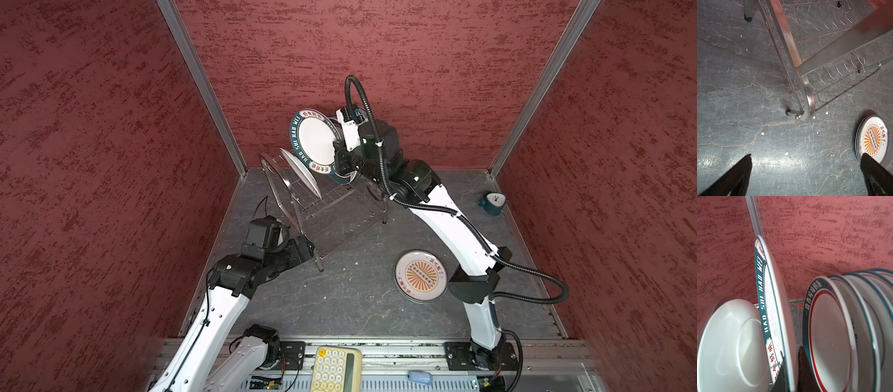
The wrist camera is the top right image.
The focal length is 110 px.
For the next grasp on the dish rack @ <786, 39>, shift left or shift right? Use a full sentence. The dish rack @ <786, 39> is positioned to the gripper's left.
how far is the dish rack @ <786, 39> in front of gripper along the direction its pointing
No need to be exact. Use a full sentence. For the fingertips to be even with the dish rack @ <786, 39>, the arm must advance 4 inches.
